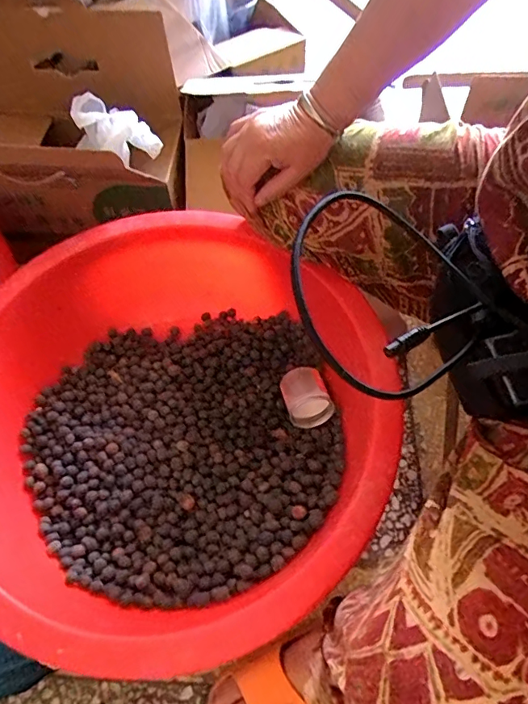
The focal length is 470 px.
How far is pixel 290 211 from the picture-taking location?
515 millimetres

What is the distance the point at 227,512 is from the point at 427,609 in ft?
1.037

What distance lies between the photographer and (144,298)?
69.1cm

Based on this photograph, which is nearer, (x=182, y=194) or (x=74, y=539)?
(x=74, y=539)

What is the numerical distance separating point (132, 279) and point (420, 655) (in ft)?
1.872

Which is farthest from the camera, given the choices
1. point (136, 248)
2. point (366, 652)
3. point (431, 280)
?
point (136, 248)

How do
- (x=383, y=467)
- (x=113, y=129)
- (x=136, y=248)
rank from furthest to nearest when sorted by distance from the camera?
(x=113, y=129)
(x=136, y=248)
(x=383, y=467)

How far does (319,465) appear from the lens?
56.2 centimetres

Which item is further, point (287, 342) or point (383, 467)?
point (287, 342)

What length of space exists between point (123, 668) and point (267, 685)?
0.257m

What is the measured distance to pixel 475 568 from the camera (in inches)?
10.66

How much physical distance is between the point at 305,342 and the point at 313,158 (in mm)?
255

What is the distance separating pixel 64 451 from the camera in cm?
60.9

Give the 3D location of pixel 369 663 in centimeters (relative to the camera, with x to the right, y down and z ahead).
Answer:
(5.9, 17.3, 26.3)

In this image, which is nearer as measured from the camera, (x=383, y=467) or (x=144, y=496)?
(x=383, y=467)

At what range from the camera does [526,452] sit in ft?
1.164

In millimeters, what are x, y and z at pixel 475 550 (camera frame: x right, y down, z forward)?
(126, 118, 281)

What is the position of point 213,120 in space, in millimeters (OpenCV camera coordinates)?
(-95, -436, 891)

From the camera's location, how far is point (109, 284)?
0.675 meters

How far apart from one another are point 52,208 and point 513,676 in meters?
0.948

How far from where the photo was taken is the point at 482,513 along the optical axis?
31.2 cm

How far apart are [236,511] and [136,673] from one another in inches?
7.20

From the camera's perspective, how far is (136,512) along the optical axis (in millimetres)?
570
